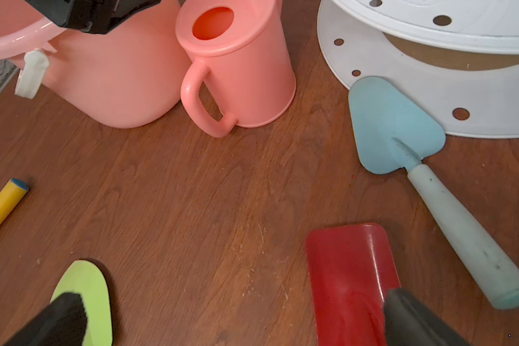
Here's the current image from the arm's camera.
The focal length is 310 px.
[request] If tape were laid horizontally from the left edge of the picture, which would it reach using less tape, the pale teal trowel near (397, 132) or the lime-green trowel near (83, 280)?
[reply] the lime-green trowel
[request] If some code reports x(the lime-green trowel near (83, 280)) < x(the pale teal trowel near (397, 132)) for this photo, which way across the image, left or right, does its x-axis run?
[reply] right
